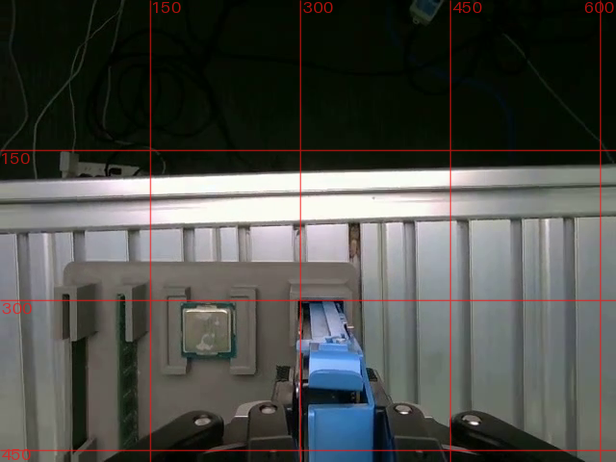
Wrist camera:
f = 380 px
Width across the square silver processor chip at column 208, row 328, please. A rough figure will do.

36 mm

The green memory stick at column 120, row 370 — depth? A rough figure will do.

251 mm

